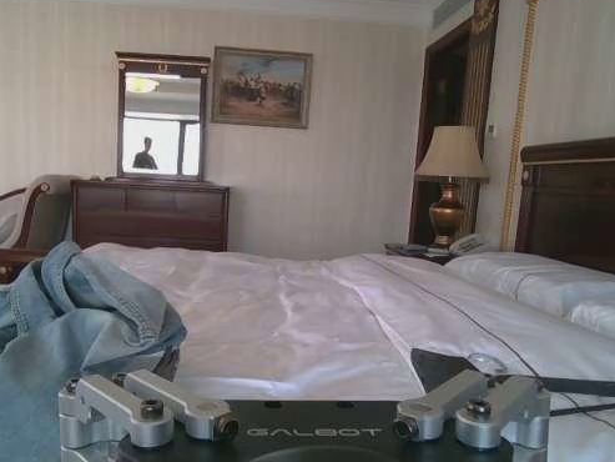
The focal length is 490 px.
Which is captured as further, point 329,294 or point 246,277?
point 246,277

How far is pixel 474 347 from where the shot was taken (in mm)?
979

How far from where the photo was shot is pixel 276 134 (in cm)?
413.8

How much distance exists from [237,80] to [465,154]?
80.48 inches

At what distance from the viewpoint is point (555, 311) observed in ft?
5.294

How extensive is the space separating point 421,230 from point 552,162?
199.7 cm

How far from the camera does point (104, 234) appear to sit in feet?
11.621

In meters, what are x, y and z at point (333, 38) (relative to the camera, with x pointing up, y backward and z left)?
(1.601, -4.115, -0.212)

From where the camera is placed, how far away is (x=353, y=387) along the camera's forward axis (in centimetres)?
86.3

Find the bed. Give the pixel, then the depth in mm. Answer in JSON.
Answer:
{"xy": [292, 319], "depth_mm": 1229}

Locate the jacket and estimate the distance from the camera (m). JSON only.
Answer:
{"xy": [19, 353], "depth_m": 0.620}

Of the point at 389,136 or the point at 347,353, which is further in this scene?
the point at 389,136

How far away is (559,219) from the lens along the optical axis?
228.8 centimetres

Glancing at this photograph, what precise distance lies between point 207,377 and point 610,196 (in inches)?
71.22

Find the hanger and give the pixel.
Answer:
[553, 382]

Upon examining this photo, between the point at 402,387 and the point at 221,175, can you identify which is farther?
the point at 221,175

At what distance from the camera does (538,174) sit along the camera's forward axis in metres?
2.449

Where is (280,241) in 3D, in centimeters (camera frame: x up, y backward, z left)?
(-9.3, -424.5, 24.3)

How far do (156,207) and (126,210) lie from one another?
222 mm

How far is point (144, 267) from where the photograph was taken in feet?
5.458
